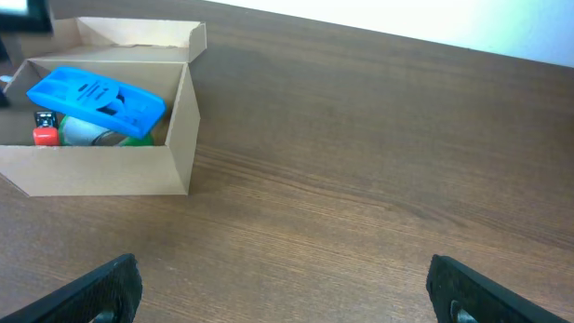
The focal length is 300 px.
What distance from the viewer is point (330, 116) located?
0.48 metres

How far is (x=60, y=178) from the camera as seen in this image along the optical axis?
0.34 m

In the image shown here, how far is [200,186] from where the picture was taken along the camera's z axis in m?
0.39

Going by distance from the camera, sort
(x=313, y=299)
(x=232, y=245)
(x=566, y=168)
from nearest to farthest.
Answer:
(x=313, y=299)
(x=232, y=245)
(x=566, y=168)

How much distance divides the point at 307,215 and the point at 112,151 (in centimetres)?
22.7

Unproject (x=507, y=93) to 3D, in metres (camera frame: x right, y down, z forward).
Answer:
(0.401, -0.124, 0.543)

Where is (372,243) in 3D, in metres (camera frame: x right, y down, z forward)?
(0.102, 0.098, 0.361)

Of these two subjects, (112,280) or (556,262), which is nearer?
(112,280)

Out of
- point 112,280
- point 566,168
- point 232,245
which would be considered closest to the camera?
point 112,280

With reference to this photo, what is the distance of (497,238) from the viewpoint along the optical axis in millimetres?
376

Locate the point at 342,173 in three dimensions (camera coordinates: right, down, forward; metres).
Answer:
(0.077, 0.016, 0.417)

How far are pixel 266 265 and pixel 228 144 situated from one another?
18.0 cm

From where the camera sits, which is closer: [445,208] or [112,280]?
[112,280]

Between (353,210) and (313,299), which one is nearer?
(313,299)

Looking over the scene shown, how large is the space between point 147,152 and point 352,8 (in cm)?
51.7

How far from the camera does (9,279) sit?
12.28 inches

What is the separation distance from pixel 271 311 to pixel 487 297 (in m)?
0.28

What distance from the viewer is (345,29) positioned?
0.63m

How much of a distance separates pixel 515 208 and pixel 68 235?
562 mm

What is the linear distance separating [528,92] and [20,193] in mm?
813

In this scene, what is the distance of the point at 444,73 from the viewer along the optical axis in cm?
56.6

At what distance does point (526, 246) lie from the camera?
37.3 centimetres

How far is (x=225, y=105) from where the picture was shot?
1.565ft
